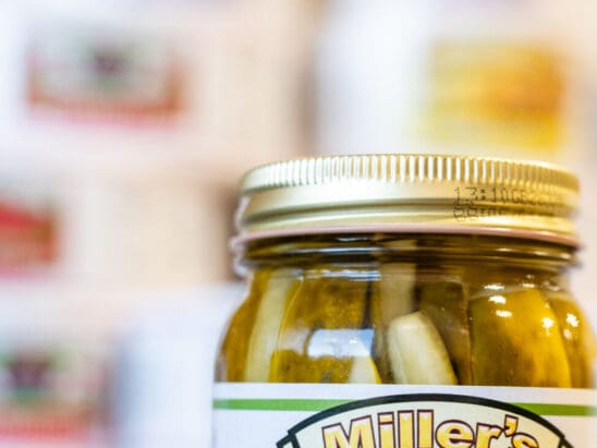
[INFO] spatial distance pixel (252, 205) to the gold metal lid at (409, 196): 40 mm.
[INFO] spatial distance pixel (555, 319) to pixel (386, 229): 44 mm.
[INFO] the gold metal lid at (409, 196) observed depth: 460 mm.
